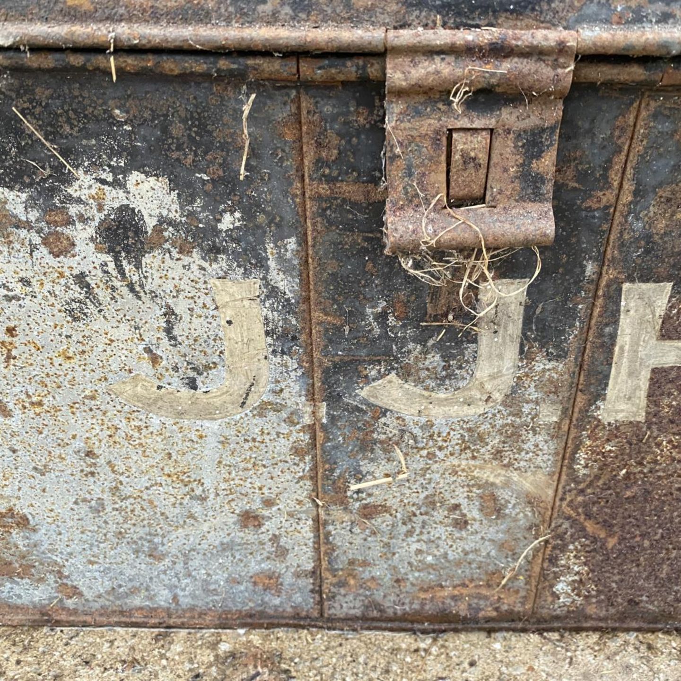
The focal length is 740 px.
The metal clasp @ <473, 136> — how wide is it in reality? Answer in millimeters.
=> approximately 74 mm
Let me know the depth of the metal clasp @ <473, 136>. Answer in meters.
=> approximately 0.319 m
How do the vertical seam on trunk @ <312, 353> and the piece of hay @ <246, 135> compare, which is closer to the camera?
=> the piece of hay
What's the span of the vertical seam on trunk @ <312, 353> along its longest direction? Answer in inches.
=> approximately 11.2 in
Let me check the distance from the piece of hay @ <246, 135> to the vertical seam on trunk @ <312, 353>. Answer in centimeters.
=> approximately 11.9 cm
